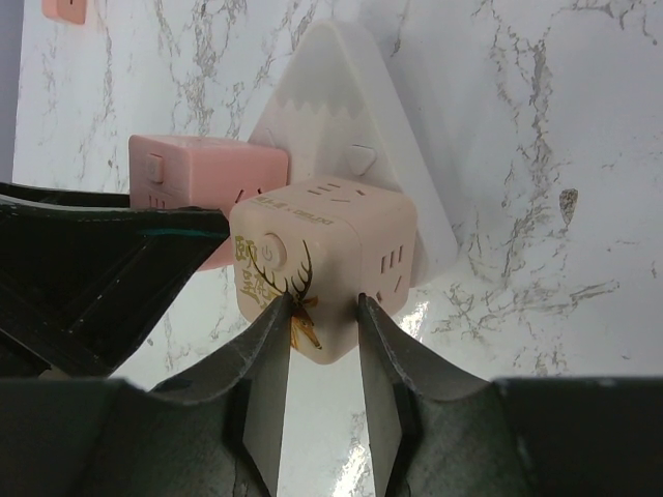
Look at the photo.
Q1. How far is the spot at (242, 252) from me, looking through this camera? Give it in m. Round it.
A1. 0.16 metres.

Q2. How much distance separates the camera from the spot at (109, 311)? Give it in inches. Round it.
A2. 6 inches.

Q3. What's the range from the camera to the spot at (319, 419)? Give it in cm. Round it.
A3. 27 centimetres.

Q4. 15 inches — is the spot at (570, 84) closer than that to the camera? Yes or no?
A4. Yes.

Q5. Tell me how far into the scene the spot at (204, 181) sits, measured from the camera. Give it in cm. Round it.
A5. 18 centimetres.

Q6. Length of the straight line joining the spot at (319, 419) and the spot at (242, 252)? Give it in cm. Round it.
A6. 16 centimetres.

